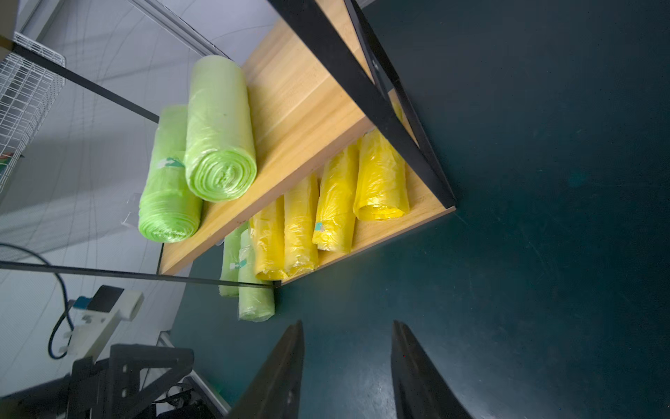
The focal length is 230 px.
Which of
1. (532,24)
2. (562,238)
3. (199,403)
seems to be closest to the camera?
(562,238)

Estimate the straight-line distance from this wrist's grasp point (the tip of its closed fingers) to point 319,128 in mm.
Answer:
113

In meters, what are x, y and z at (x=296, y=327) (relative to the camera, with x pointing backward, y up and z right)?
(-0.088, -0.042, -0.016)

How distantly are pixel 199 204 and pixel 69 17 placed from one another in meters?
0.634

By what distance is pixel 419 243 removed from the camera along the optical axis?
0.888 feet

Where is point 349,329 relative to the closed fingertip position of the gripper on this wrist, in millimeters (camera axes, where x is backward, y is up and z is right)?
(-197, -93, 13)

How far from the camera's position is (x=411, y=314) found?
0.253 metres

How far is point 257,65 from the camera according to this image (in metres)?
0.248

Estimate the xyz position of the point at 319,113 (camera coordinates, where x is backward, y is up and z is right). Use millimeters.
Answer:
(-156, 57, -12)

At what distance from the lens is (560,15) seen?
0.250 m

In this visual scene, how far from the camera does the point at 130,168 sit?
0.581m

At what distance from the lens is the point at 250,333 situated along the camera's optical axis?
39.8 centimetres

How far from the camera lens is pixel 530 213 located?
21.7 centimetres

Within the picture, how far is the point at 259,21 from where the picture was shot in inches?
23.12

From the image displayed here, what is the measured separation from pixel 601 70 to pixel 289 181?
300mm

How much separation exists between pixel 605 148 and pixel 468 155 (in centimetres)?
10.5

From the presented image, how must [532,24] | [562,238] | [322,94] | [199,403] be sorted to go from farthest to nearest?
1. [199,403]
2. [532,24]
3. [562,238]
4. [322,94]

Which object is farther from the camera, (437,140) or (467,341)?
(437,140)

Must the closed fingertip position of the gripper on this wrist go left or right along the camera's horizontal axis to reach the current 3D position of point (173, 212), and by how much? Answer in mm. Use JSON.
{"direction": "left", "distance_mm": 145}

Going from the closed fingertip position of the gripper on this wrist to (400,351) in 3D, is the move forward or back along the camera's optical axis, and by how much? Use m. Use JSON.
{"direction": "back", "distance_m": 0.022}

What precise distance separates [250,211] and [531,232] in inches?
9.72

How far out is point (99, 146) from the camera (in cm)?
53.7

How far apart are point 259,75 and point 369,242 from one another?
0.216 m

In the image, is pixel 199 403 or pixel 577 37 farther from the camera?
pixel 199 403

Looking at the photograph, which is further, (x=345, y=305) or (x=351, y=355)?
(x=345, y=305)

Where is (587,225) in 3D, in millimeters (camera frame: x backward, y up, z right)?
(-192, -15, 204)

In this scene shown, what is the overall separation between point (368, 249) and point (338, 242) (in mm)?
46
